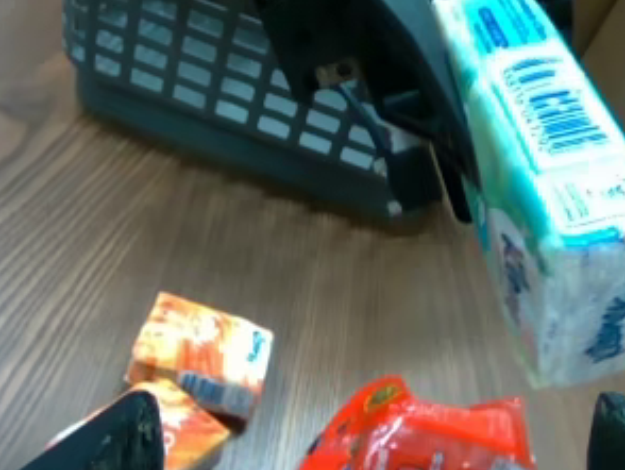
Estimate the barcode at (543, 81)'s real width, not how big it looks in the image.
Around 0.5 in
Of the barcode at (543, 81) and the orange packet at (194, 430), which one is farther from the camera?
The orange packet
